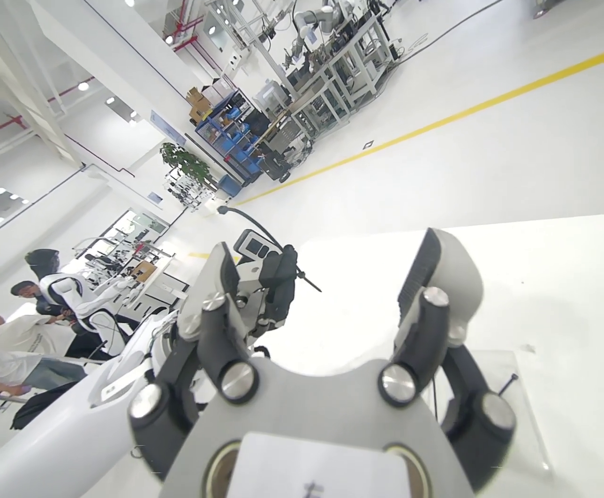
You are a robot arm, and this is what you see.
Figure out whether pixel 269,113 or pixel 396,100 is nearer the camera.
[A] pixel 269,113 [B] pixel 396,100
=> B
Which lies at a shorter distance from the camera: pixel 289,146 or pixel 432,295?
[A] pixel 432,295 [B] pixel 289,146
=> A
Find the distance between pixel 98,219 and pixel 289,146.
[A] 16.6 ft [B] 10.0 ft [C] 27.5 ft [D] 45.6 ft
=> A
